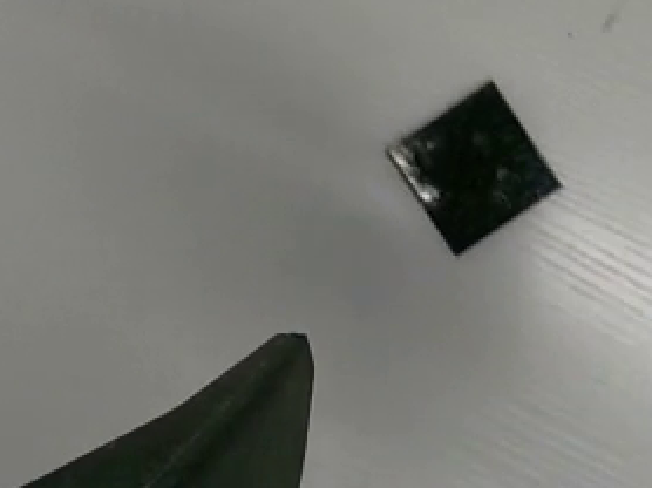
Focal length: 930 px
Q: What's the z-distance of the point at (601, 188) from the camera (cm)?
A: 33.5 cm or so.
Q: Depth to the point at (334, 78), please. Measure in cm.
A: It's about 34.6 cm away.
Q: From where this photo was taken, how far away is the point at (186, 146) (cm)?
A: About 35.5 cm.
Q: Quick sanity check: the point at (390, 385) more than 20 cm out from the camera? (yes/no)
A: yes
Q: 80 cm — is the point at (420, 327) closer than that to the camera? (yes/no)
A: yes
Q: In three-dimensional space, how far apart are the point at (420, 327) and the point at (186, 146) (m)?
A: Close to 0.110 m.
